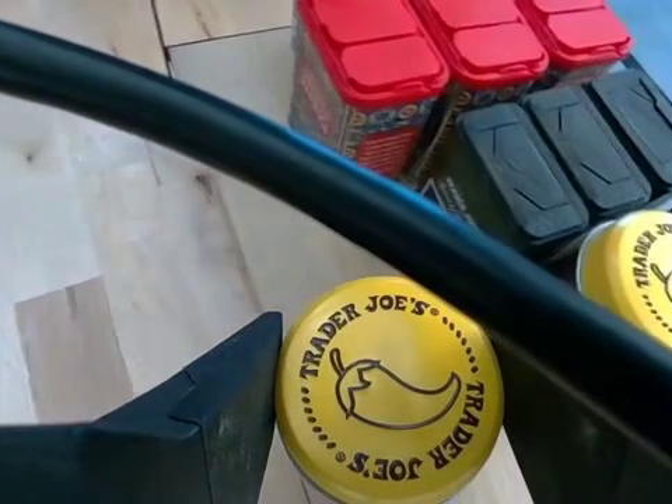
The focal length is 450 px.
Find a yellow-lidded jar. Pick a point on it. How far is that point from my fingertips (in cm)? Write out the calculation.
Where the fingertips would meet: pixel (386, 332), depth ≈ 10.9 cm
Yellow-lidded jar: pixel (388, 387), depth ≈ 8.8 cm
Forward = object depth − fingertip depth = 8.8 − 10.9 = -2.1 cm
Right of the fingertips ≈ -0.2 cm
Down from the fingertips ≈ 0.7 cm
Total distance = √(forward² + right² + down²) = √((-2.1)² + (-0.2)² + 0.7²) = 2.2 cm
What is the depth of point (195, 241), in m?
0.267
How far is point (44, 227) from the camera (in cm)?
25.5
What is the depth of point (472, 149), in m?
0.166
